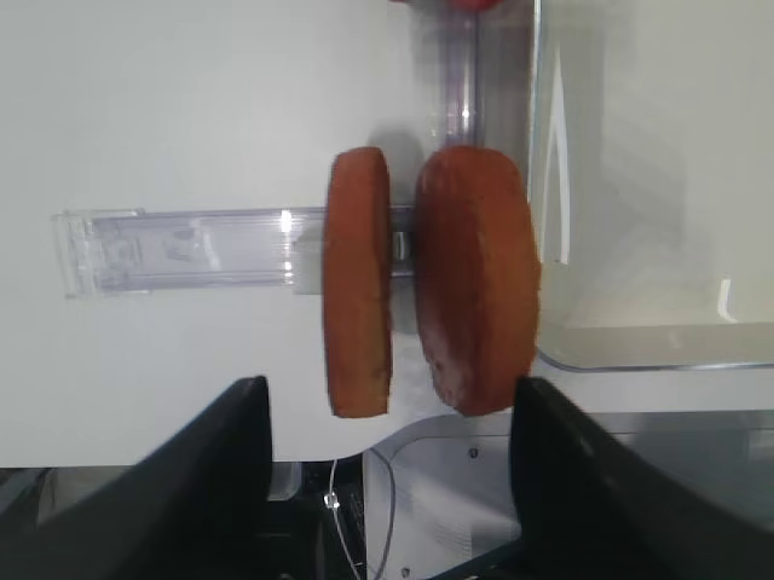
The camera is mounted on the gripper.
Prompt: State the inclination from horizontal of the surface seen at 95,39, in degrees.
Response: 0 deg

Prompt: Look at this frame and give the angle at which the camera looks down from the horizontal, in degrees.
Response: 71 deg

